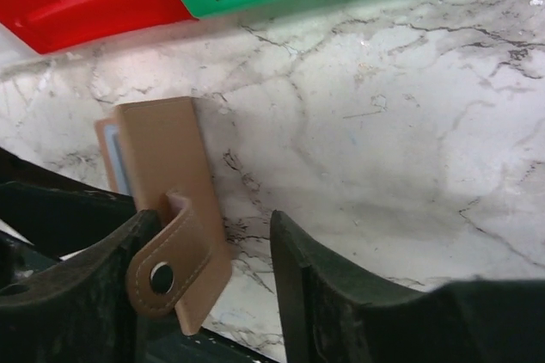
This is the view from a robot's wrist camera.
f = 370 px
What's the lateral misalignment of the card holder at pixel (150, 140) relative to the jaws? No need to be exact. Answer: 3 cm to the left
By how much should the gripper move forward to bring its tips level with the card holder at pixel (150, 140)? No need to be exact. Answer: approximately 4 cm
